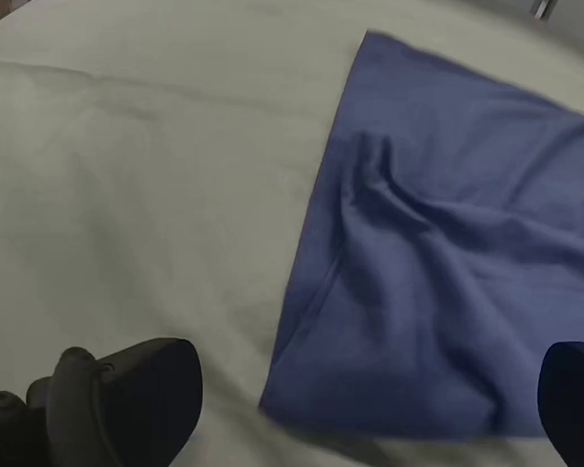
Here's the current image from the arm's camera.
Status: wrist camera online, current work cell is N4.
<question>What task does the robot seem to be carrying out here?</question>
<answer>It seems to be handling a piece of cloth, perhaps to fold or flatten it.</answer>
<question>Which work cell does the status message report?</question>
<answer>The status message reports work cell N4.</answer>
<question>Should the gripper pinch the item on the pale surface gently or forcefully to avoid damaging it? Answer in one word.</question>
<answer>Gently</answer>
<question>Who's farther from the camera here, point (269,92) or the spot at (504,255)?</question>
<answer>point (269,92)</answer>
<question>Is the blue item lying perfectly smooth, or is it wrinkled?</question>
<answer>It is wrinkled, with raised creases running across it.</answer>
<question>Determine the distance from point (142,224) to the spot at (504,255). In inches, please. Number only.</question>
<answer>7.9</answer>
